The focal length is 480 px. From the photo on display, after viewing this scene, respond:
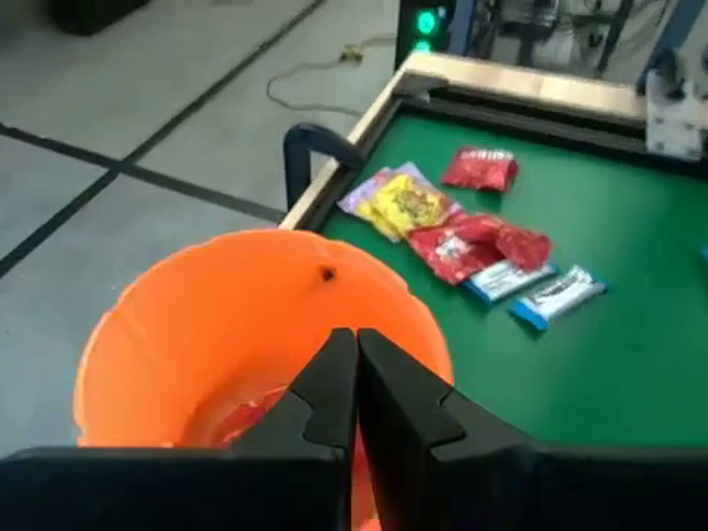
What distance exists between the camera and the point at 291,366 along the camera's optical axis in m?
0.346

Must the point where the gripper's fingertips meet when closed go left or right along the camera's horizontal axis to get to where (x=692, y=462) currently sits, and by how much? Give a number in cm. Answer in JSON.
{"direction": "right", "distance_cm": 2.4}

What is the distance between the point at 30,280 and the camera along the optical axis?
1.519m

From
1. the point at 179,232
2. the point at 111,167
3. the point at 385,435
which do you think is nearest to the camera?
the point at 385,435

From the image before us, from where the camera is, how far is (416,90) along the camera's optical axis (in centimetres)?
63.1

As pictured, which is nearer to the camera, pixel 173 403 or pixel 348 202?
pixel 173 403

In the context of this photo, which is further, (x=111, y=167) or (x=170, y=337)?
(x=111, y=167)

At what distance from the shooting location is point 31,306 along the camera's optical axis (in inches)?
56.95

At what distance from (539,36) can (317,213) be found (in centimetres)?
230.6

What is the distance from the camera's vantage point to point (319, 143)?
0.523m

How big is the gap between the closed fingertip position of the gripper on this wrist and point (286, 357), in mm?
244

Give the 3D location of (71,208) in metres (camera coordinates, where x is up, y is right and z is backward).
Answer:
(0.221, -1.099, -1.771)

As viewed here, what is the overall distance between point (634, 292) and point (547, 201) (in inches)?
5.07

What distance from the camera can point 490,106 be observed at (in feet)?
2.045

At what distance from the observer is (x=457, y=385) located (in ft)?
1.202

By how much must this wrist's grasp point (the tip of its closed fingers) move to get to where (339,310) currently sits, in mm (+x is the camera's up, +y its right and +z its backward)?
(-8, -11, -193)

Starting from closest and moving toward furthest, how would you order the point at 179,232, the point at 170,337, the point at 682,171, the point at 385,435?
the point at 385,435 < the point at 170,337 < the point at 682,171 < the point at 179,232

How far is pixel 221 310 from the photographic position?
30.3cm

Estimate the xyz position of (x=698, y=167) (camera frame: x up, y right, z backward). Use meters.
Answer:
(0.104, 0.364, -0.535)

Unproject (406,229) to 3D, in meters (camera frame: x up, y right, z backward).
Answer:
(0.034, 0.049, -0.461)

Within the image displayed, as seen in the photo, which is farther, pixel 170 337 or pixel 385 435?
pixel 170 337

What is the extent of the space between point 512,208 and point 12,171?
86.22 inches

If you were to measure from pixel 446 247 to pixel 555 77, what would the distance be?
392 millimetres

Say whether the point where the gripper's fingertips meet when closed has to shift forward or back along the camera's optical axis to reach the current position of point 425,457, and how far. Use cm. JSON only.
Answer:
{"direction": "back", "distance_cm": 5.0}

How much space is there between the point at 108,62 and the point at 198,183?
4.407 ft

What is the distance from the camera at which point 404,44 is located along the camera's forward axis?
6.861 ft

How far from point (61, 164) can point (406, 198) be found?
79.35 inches
